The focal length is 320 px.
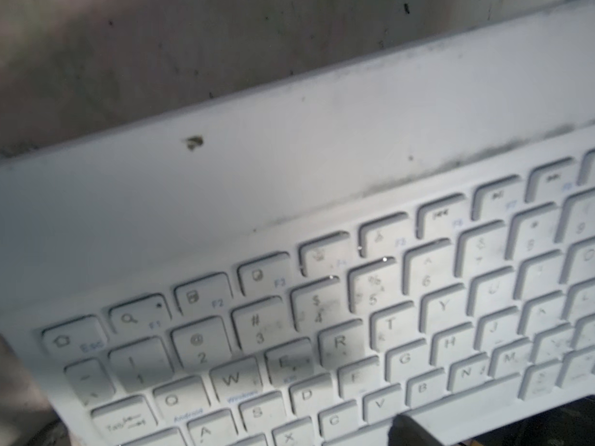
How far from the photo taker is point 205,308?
7.9cm

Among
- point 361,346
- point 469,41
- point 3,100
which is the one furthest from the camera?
point 361,346

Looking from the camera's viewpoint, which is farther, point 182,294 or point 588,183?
point 588,183

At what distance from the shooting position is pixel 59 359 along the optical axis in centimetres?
6.8

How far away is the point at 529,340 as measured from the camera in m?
0.14

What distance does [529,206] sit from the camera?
11.0 cm

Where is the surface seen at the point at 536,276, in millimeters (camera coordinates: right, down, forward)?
(76, 17, 125)

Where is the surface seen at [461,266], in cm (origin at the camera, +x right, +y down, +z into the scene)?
(4.8, 1.3, 11.0)

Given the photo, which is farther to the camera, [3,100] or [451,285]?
[451,285]

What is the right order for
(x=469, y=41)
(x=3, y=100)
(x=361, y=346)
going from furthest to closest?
(x=361, y=346) → (x=469, y=41) → (x=3, y=100)

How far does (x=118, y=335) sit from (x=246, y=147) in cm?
5.3

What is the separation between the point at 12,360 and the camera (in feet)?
0.21

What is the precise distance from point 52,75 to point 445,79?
0.09 metres

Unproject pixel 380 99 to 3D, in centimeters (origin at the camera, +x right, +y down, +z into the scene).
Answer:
(1.8, -2.6, 8.1)

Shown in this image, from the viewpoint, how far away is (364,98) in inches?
3.11

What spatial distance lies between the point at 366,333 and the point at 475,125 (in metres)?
0.06

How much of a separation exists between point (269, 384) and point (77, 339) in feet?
0.18

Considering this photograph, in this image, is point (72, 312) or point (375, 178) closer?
point (72, 312)

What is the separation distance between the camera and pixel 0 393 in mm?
64

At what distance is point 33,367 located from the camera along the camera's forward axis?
0.07 metres

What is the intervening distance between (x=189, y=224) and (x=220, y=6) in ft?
0.20

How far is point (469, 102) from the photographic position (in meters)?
0.09

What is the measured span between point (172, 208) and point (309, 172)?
0.03 meters
